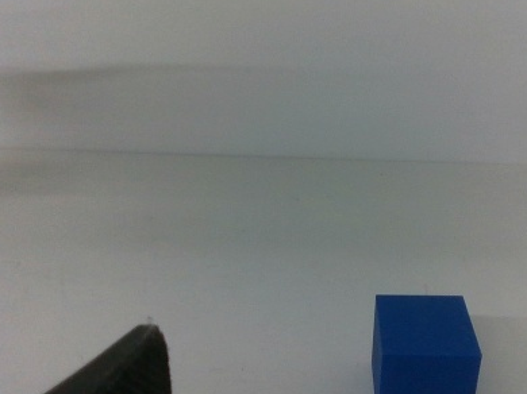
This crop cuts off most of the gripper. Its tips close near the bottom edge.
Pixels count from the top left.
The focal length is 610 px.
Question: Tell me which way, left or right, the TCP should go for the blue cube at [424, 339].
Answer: right

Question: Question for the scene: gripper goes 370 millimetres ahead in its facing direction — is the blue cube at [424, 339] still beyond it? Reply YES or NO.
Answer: NO

